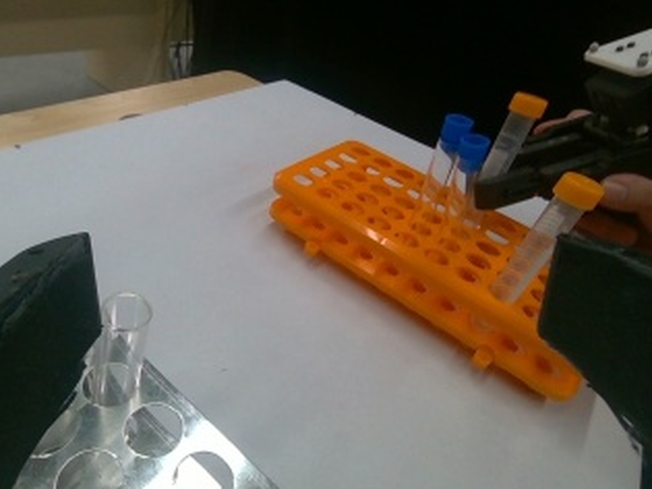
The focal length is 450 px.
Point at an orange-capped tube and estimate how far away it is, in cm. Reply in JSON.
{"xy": [576, 189], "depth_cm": 22.7}
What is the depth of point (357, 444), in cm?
23.4
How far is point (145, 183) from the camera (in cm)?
38.6
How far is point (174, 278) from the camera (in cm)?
30.2
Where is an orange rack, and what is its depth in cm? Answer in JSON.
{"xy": [348, 204], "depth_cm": 33.1}
